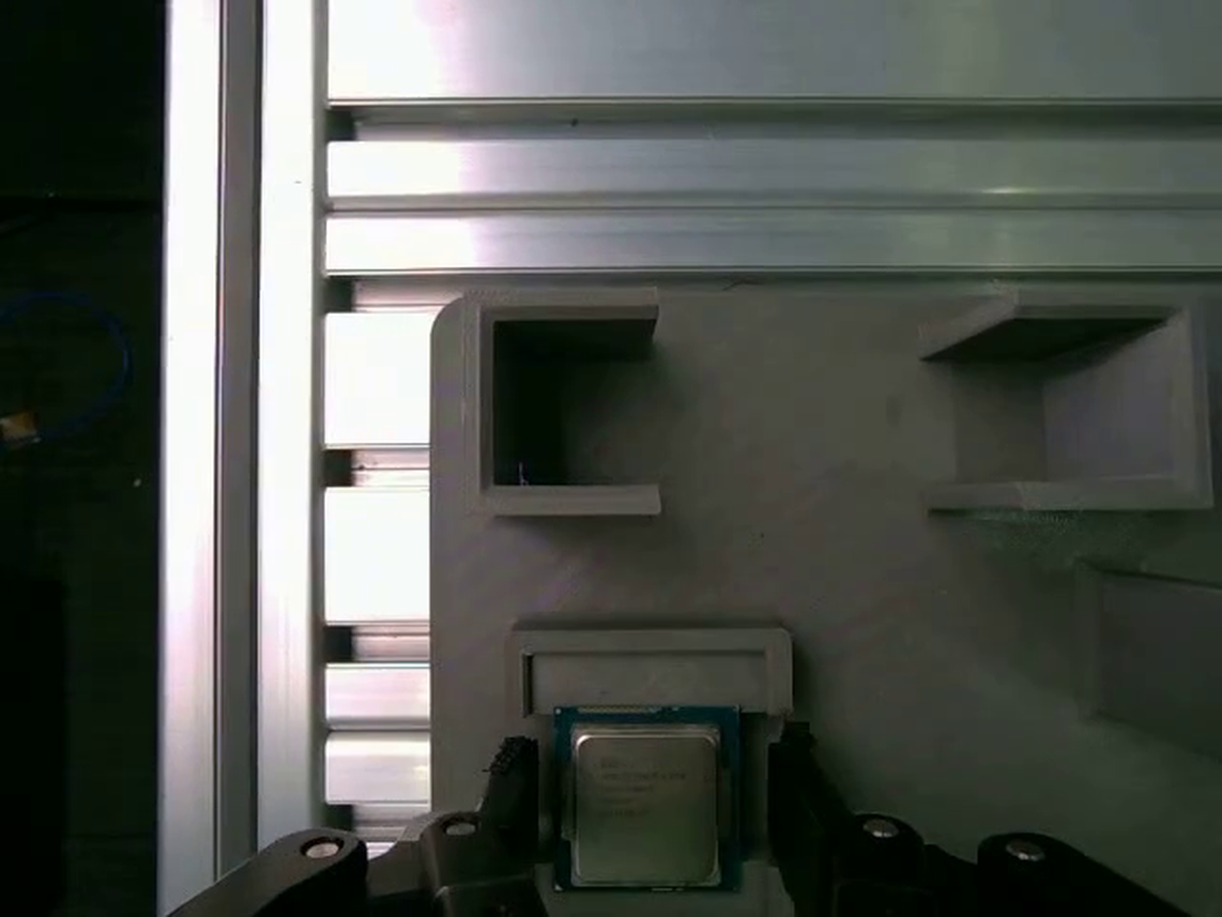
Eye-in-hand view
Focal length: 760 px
Estimate the grey moulded tray seen at [1079, 400]'s real width, not how big it looks in the image. Report lengths in centimeters.
Answer: Around 4.7 cm across.
what is distance between the chip seen at [652, 820] and the grey moulded tray seen at [1079, 400]
Report lengths in centimeters.
Answer: About 12.1 cm apart.
Can you tell how far the chip is from the camera? Report lengths in centimeters.
Answer: Depth: 14.9 cm.
Estimate the distance from the camera to the grey moulded tray seen at [1079, 400]. Report lengths in centimeters.
Answer: Estimated at 15.2 cm.
